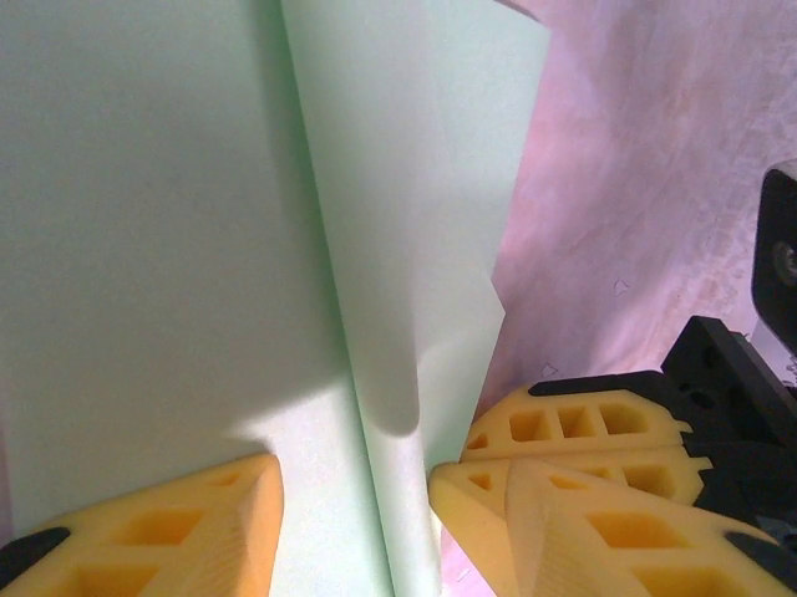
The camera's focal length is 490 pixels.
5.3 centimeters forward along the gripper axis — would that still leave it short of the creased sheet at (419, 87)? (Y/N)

N

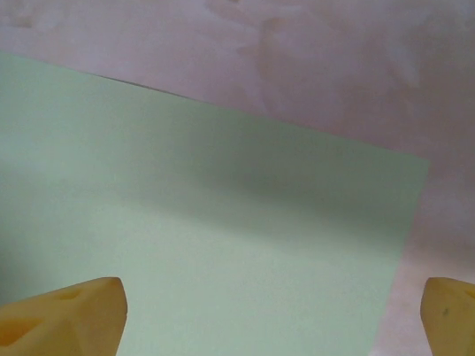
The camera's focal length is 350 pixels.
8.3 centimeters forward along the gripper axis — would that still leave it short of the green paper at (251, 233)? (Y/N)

N

